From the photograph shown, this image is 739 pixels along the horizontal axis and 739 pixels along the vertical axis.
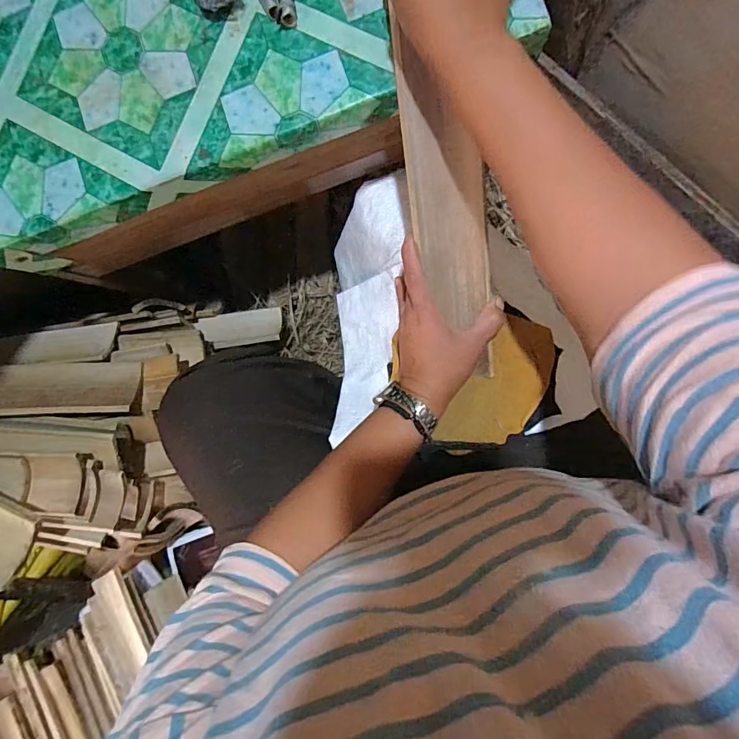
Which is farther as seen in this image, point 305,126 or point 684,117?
point 684,117

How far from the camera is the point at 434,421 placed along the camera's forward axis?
1.338 feet

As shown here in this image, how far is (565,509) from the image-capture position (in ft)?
0.764

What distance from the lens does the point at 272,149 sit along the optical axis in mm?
365

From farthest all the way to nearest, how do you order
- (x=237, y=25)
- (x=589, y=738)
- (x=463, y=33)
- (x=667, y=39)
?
(x=667, y=39), (x=237, y=25), (x=463, y=33), (x=589, y=738)

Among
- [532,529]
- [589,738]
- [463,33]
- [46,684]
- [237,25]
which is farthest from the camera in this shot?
[46,684]

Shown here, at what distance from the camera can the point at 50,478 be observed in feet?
1.631

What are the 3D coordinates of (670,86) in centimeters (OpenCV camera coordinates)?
(37.5, -35.8, 52.6)

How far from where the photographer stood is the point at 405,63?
322 mm

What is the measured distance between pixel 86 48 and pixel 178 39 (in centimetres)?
8.8

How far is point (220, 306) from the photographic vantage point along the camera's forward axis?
75.7 centimetres

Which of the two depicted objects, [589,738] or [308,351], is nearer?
[589,738]

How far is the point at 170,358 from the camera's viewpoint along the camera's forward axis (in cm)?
58.4

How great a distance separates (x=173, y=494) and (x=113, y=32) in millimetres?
576

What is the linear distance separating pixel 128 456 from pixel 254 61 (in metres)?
0.503

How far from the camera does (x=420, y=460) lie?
43.9 cm

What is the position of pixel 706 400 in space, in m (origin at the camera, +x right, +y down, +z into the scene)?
(0.153, 0.012, 0.208)

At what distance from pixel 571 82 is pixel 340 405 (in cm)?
51.2

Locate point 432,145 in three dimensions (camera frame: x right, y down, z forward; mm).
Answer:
(52, -194, 355)

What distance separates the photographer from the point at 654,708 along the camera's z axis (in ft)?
0.518

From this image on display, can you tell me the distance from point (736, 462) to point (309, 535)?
0.270 m

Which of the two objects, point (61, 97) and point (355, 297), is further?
point (355, 297)

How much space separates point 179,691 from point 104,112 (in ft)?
1.441
